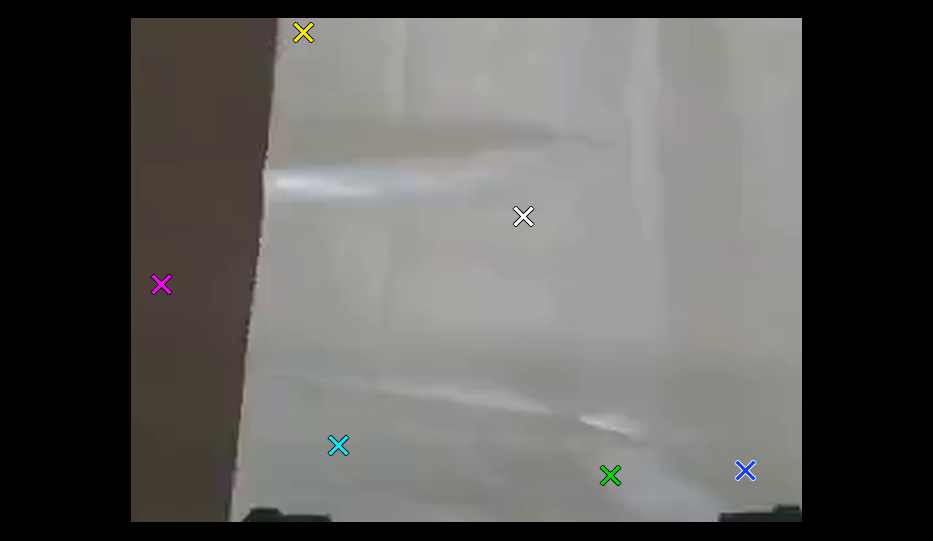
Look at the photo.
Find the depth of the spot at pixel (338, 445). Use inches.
23.6 inches.

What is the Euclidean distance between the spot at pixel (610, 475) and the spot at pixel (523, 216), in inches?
7.1 inches.

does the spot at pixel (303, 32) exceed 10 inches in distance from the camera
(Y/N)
Y.

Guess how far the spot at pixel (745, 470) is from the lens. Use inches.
22.5 inches.

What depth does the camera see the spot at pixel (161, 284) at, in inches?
23.7 inches.

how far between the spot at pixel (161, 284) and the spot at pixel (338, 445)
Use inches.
6.1 inches.

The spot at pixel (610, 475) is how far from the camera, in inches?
22.9 inches.

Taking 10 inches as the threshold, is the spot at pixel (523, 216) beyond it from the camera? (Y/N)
Y.

